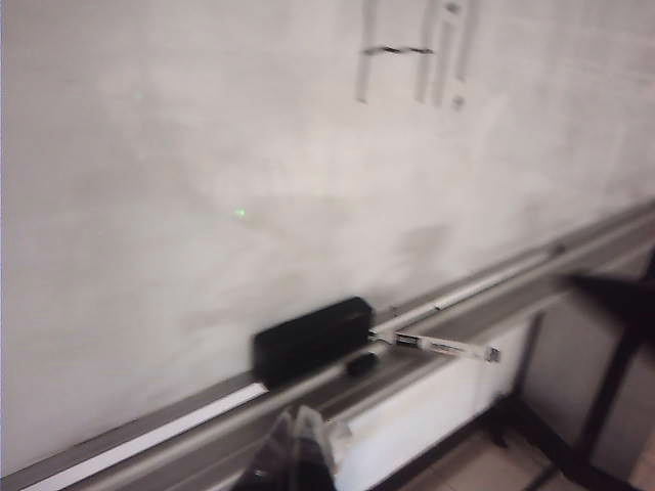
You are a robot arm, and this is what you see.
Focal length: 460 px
Depth aside, aligning with the ledge at pixel [154, 439] needs a move of 145 mm to the left and 252 mm down.
The estimated depth of the eraser at pixel [312, 340] from the camera is 445 mm.
I need to move sideways to line up with the whiteboard at pixel [205, 154], and the move is 84 mm to the left.
The separation between the fingertips and the marker at pixel [443, 346] measures 434 mm.
In the pointing direction, the distance still to close between the jaws and the ledge at pixel [154, 439] is 198 mm.
